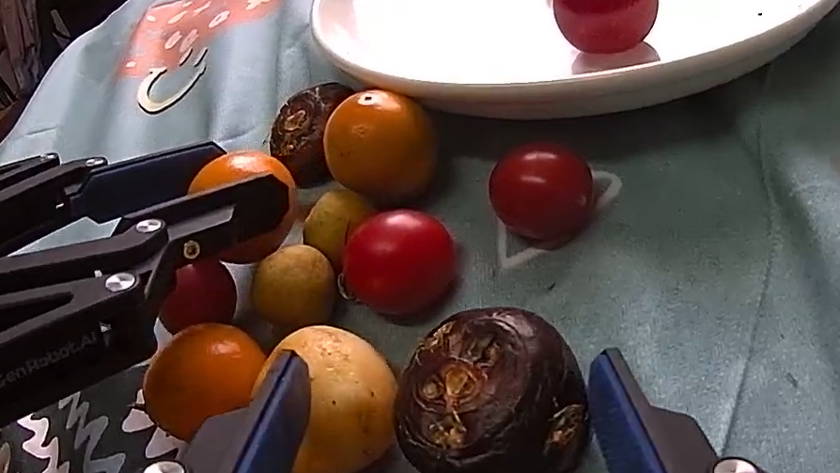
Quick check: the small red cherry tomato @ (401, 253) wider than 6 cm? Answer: no
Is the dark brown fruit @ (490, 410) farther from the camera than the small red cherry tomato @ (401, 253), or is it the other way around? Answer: The small red cherry tomato lies farther out.
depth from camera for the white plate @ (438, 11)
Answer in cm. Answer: I'd say 27.5 cm.
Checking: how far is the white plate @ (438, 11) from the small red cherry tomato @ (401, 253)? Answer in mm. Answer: Roughly 163 mm in a straight line.
